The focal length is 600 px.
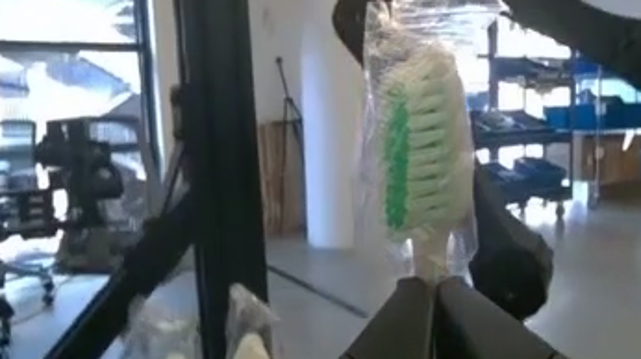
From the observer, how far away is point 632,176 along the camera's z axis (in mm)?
5336

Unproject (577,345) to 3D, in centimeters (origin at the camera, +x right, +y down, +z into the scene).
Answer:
(120.6, 78.0, 269.9)

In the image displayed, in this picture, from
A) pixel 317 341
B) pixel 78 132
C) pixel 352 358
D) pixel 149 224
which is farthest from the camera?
pixel 317 341

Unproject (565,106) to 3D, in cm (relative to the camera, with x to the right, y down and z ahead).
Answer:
(220.0, -65.5, 518.1)

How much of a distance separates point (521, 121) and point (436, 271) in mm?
5187

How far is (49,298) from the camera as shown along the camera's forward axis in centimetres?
379.0

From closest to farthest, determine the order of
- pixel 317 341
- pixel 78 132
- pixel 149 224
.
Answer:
pixel 149 224
pixel 78 132
pixel 317 341

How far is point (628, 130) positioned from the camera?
5.335m

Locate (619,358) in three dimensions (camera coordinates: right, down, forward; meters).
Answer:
(1.330, 0.796, 2.531)

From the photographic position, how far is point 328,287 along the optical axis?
3.743 m

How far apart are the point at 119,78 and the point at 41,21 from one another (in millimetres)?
630

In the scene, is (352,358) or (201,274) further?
(201,274)

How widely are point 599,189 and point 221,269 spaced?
5.573 m

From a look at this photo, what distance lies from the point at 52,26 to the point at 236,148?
462.9 centimetres

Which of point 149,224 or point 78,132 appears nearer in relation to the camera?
point 149,224

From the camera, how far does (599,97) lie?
525.3cm

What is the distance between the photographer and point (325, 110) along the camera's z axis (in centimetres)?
447.7

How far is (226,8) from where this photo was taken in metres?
0.355

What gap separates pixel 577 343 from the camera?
2722 mm

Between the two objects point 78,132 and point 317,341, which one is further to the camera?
point 317,341

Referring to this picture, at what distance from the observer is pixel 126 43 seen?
4.685m

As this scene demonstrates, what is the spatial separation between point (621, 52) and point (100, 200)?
4.936 feet

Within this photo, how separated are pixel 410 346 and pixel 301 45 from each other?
15.546 feet
